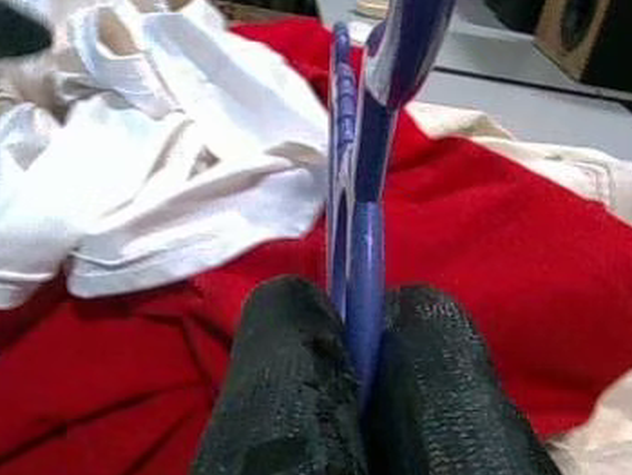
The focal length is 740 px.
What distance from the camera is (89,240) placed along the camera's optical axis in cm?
26.4

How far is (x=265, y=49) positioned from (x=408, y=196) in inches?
3.79

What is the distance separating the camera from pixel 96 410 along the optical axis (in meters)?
0.262

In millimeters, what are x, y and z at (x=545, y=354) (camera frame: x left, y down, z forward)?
(-91, 47, 294)

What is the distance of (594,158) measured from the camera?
1.454ft

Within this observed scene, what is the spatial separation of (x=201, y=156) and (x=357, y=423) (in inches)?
9.93

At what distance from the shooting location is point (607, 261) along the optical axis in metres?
0.303

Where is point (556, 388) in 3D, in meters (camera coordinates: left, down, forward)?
(-0.099, 0.063, 0.304)

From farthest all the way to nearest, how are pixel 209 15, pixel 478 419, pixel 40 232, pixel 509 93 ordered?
pixel 509 93 → pixel 209 15 → pixel 40 232 → pixel 478 419

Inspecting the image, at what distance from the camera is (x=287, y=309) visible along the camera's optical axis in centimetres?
7.9

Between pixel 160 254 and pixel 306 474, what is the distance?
0.223 metres

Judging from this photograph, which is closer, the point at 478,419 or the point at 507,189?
the point at 478,419

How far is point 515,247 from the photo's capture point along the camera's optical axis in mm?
299

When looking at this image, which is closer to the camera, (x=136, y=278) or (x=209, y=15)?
(x=136, y=278)

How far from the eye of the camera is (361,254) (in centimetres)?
8.3

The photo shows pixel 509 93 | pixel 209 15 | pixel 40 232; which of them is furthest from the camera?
pixel 509 93

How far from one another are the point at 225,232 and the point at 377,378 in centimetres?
21.2

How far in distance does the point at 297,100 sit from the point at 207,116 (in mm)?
41

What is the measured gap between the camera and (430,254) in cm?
29.3

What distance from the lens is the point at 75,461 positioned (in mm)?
260

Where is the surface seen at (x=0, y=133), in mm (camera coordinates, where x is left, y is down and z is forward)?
(131, -43, 305)

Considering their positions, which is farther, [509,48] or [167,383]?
[509,48]

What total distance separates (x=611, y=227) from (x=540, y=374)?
0.239 feet
